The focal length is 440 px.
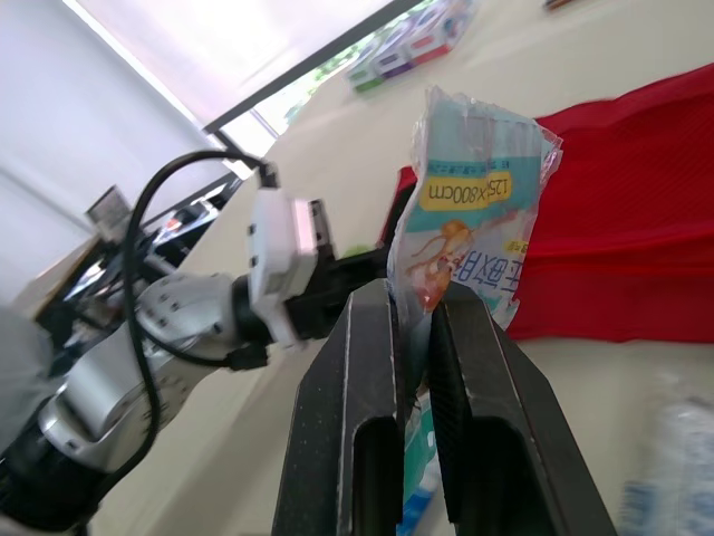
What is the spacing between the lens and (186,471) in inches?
13.43

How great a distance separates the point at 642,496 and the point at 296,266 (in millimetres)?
166

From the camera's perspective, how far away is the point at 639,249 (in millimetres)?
196

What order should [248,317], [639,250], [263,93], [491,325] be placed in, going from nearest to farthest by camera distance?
[491,325]
[639,250]
[248,317]
[263,93]

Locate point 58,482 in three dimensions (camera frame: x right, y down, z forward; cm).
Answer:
(-17.2, 12.2, 24.3)

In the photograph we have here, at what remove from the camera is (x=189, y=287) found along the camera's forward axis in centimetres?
27.2

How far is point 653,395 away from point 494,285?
0.394 feet

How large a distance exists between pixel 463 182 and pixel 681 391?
0.146 metres

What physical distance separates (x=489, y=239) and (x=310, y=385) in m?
0.047

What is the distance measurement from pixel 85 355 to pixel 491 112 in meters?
0.268

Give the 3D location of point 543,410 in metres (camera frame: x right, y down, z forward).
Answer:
(0.026, 0.020, 0.061)

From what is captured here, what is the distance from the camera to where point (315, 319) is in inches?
9.34

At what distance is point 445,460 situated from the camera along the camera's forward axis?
68 millimetres

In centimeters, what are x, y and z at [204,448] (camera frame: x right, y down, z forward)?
(-12.5, 14.4, 34.6)

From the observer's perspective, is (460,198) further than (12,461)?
No

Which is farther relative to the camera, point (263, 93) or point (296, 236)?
point (263, 93)

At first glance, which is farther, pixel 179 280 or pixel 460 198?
pixel 179 280

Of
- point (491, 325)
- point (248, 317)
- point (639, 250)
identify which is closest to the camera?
point (491, 325)

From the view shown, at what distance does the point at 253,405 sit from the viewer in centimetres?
33.9

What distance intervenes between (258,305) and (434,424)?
0.565ft

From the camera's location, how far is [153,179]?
0.835 ft

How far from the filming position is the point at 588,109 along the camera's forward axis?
0.280 metres

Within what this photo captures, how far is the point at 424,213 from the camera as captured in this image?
7.9 centimetres
